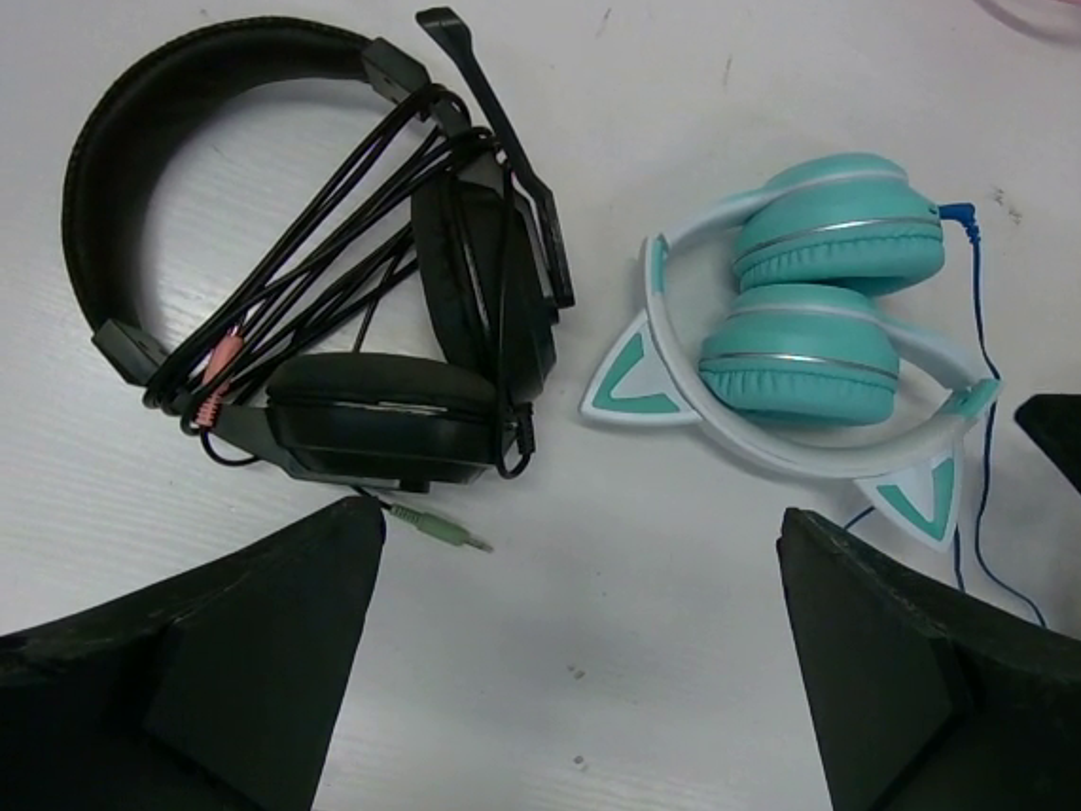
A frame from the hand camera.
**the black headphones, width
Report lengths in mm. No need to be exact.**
174

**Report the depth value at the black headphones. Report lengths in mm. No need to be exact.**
249

